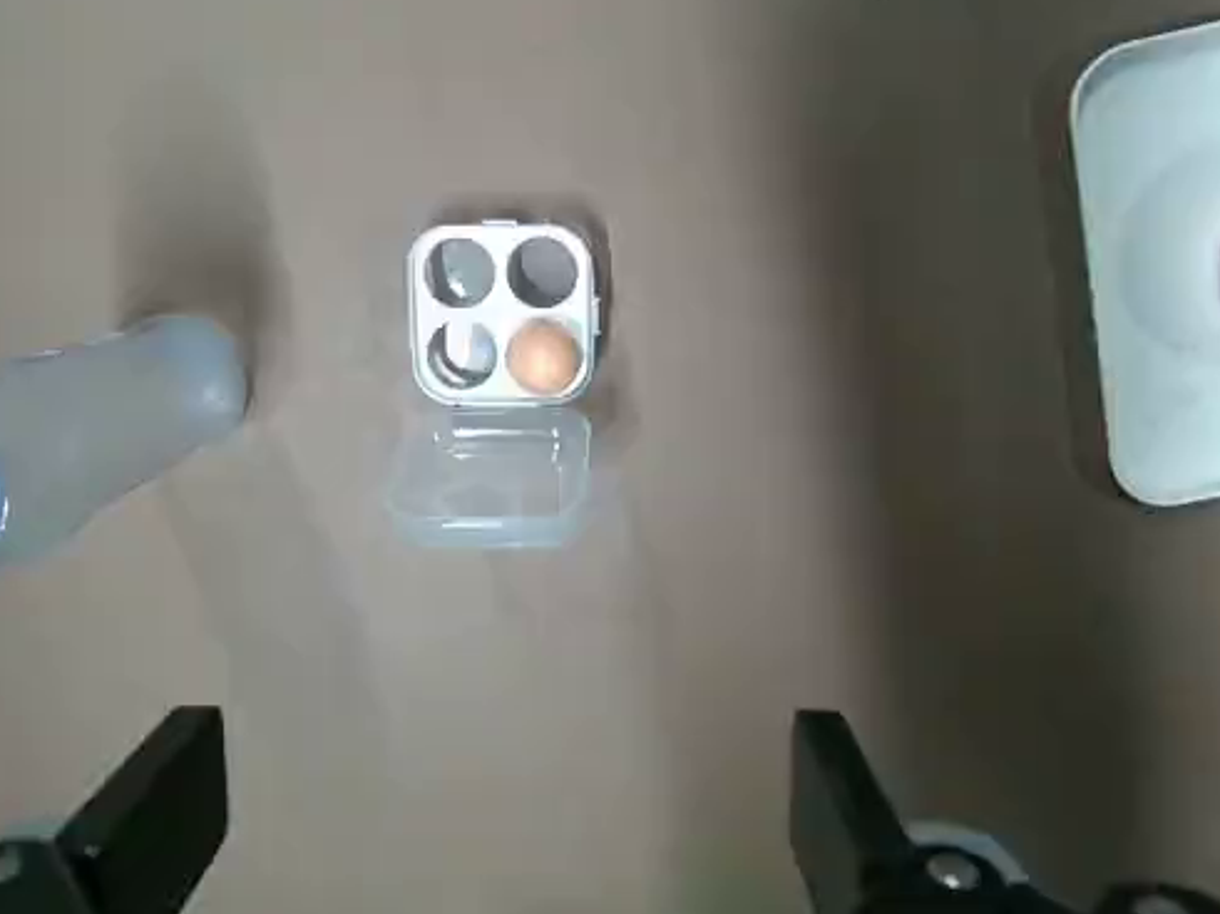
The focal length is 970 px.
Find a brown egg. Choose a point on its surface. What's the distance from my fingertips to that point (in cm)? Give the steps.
Where the fingertips would meet: at (514, 723), depth ≈ 15.6 cm
Brown egg: at (542, 356), depth ≈ 53.7 cm
Forward = object depth - fingertip depth = 53.7 - 15.6 = 38.1 cm
Right of the fingertips ≈ -0.4 cm
Down from the fingertips ≈ -8.1 cm
Total distance = sqrt(forward^2 + right^2 + down^2) = sqrt(38.1^2 + (-0.4)^2 + (-8.1)^2) = 39.0 cm
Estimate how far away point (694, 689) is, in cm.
61.7
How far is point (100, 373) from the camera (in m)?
0.46
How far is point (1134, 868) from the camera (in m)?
0.62
